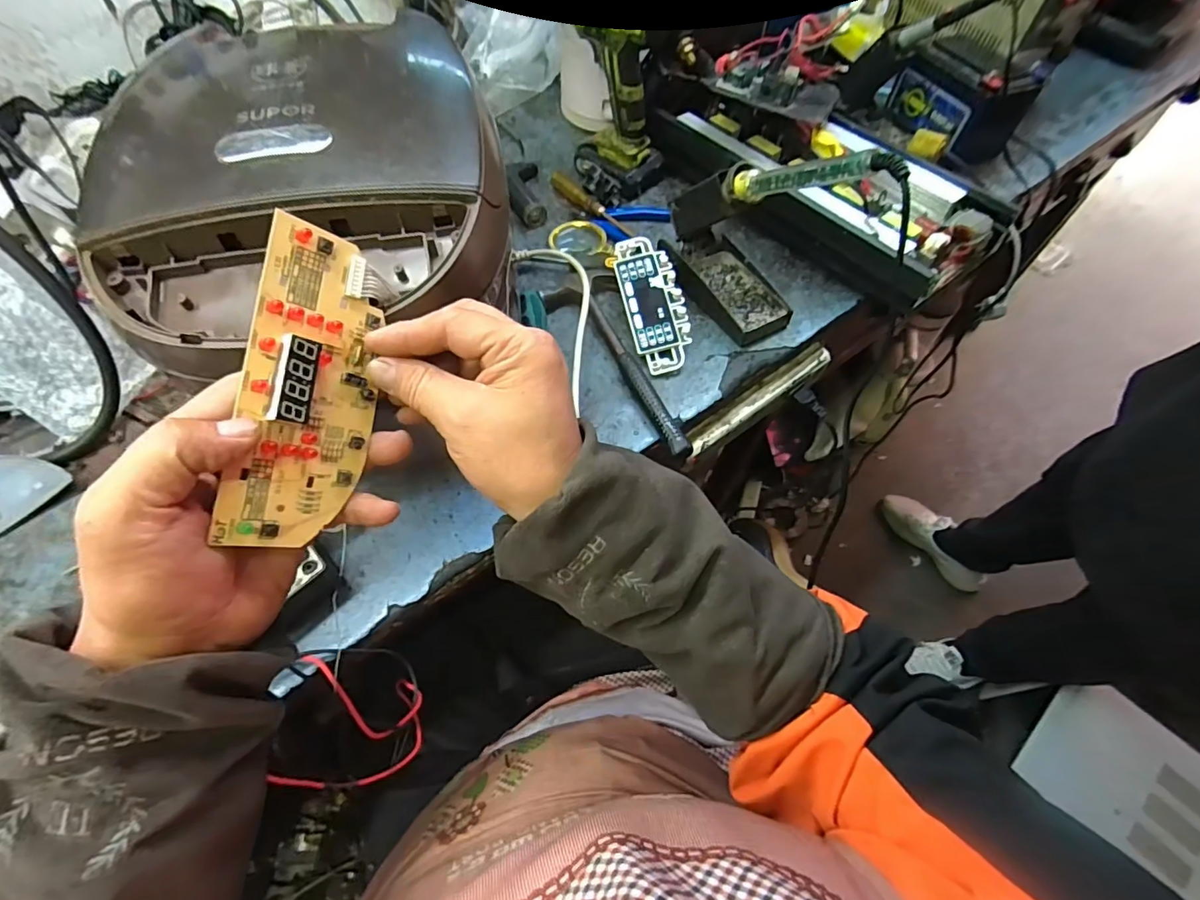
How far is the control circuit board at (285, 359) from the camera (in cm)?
25.5
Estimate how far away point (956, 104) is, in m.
0.67
